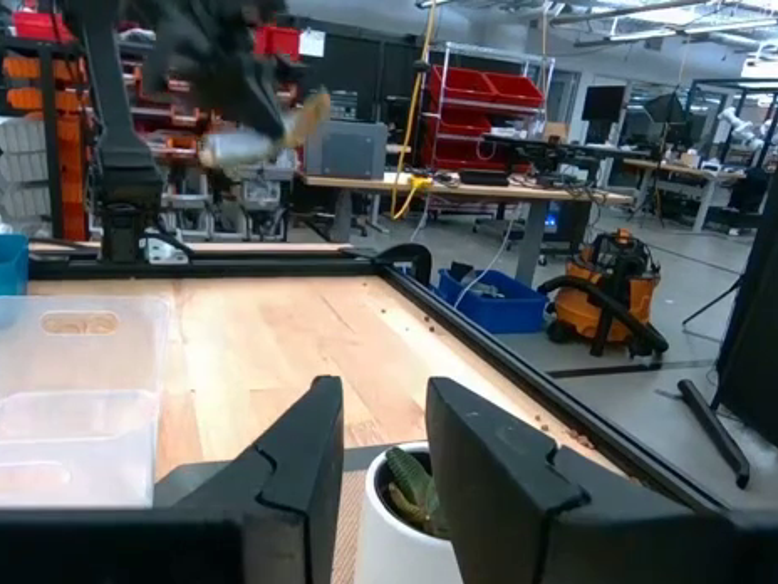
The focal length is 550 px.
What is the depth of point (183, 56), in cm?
42.5
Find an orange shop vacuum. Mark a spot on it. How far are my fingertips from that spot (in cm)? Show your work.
Where the fingertips would meet: at (386, 398), depth ≈ 10.9 cm
Orange shop vacuum: at (607, 284), depth ≈ 263.7 cm
Ahead = object depth - fingertip depth = 263.7 - 10.9 = 252.8 cm
Right of the fingertips ≈ 132.7 cm
Down from the fingertips ≈ -12.1 cm
Straight-line distance = sqrt(ahead^2 + right^2 + down^2) = sqrt(252.8^2 + 132.7^2 + (-12.1)^2) = 285.8 cm
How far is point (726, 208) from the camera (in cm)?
517.3
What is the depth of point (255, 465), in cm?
6.8
